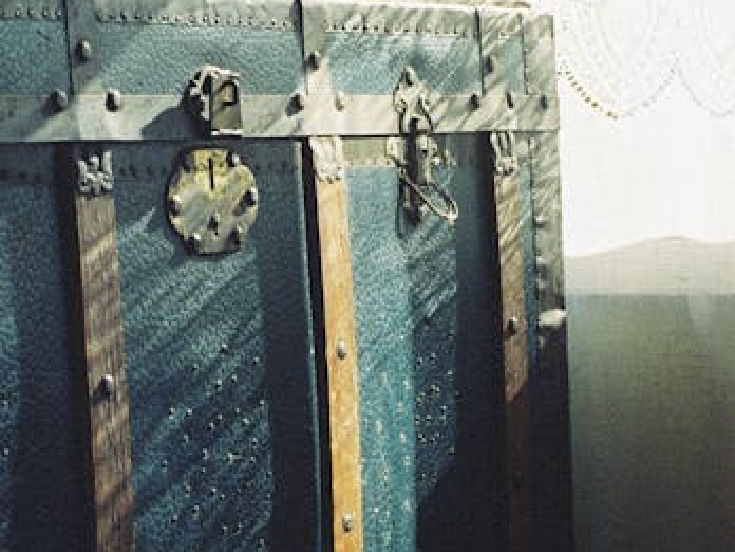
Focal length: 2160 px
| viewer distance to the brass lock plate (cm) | 145 |
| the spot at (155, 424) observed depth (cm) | 141 |
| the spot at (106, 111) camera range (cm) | 139 |
